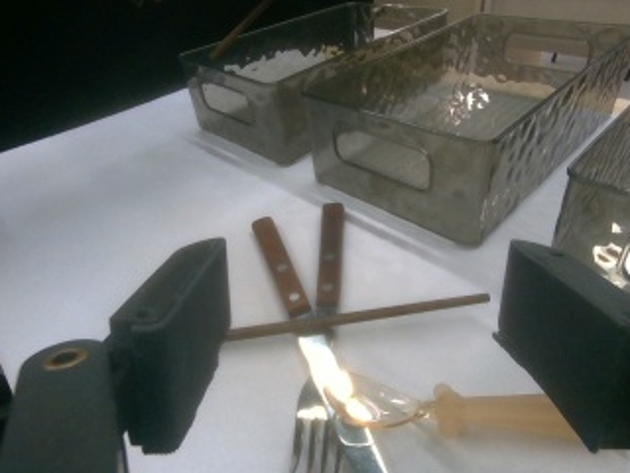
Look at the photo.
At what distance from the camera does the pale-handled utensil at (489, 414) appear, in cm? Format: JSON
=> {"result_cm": 17.8}
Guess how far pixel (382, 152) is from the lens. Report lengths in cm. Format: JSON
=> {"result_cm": 29.7}
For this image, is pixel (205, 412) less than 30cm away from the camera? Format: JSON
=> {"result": true}
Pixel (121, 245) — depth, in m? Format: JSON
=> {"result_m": 0.324}
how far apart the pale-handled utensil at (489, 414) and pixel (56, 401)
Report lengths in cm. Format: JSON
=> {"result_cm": 17.1}
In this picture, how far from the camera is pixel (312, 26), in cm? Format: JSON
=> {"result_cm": 53.0}
